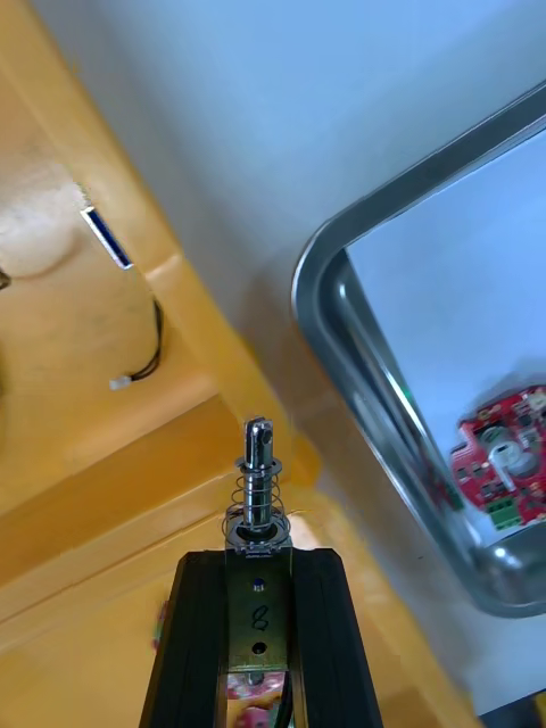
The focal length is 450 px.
What distance separates the surface at [346, 200] from the camera, in mm? Number only.

206

Depth estimate for the surface at [141, 365], please. I need it in mm. Number only.

225

Looking at this photo, would you say the surface at [79, 21] is nearer to the camera than the surface at [369, 521]? Write 1 for yes and 0 for no.

1

What depth does the camera see the surface at [138, 160] at, in mm? Number only.

196

How much is the distance from the surface at [79, 21] to the surface at [141, 365], in mm? Number only.

149

How far back from the lens is the surface at [400, 457], in mm? Number only.

221

